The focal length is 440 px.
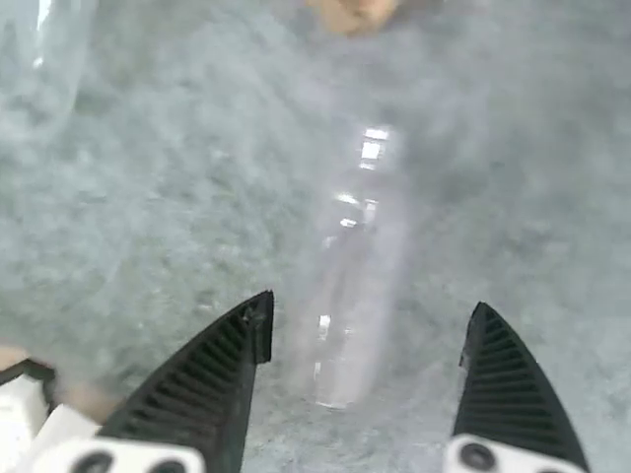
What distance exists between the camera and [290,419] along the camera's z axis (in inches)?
9.29

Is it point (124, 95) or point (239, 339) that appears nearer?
point (239, 339)

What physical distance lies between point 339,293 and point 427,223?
53 millimetres

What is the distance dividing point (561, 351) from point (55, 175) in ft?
0.84

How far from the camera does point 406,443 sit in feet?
0.81

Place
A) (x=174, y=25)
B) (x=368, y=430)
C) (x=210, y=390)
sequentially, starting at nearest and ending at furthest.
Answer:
(x=210, y=390), (x=174, y=25), (x=368, y=430)

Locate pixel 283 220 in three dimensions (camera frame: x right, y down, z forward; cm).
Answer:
(-1.8, -0.8, 19.8)

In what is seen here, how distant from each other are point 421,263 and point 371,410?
0.286 ft

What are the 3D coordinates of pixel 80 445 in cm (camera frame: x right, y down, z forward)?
(-4.1, 3.5, 7.4)

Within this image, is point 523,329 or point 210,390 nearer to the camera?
point 210,390

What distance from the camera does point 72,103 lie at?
176 mm

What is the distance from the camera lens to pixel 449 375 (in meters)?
0.23

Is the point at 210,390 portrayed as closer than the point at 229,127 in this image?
Yes

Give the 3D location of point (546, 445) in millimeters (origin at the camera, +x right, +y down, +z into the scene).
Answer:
(39, 37, 79)

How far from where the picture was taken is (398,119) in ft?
0.62

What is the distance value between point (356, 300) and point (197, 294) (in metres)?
0.07

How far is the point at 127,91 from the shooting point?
177mm

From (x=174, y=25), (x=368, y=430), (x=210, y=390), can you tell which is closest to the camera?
(x=210, y=390)

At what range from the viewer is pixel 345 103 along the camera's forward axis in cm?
18.4

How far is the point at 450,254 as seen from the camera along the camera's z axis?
21.0cm

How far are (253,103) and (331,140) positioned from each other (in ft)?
0.12

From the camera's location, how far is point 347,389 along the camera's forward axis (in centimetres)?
23.2

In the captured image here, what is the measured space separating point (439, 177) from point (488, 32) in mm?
62
